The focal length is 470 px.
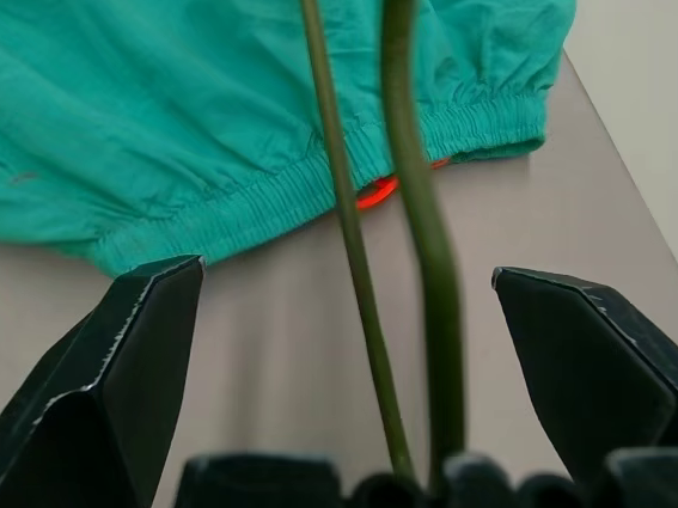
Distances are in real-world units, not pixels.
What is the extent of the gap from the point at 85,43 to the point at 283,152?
3.09 inches

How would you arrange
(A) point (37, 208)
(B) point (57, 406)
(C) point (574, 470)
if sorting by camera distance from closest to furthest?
(B) point (57, 406), (C) point (574, 470), (A) point (37, 208)

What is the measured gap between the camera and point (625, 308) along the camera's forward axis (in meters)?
0.072

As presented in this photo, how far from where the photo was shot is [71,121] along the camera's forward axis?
0.145 metres

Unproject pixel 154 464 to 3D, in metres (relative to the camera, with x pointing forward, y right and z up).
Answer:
(0.069, -0.027, -0.031)

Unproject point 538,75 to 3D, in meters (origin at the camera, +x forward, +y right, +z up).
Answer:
(0.232, 0.098, 0.088)

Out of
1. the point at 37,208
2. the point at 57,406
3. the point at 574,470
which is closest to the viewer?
the point at 57,406

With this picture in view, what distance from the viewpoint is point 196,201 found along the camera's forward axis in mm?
164

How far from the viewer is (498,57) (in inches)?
8.68

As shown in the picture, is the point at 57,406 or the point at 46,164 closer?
the point at 57,406

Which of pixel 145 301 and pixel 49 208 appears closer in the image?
pixel 145 301

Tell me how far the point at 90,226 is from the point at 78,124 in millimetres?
33

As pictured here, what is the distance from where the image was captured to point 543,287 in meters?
0.085

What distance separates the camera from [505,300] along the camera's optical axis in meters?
0.100

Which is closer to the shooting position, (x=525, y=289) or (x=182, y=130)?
(x=525, y=289)

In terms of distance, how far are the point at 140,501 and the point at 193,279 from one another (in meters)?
0.041

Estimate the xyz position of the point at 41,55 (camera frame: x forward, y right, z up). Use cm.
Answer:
(15.1, -10.0, 6.7)

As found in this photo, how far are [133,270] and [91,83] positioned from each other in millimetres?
109

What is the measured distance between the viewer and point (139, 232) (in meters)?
0.148

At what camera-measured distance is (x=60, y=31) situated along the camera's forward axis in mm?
155

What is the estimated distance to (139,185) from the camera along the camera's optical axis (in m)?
0.148

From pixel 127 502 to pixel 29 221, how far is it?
0.112m

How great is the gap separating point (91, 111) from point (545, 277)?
0.143 meters
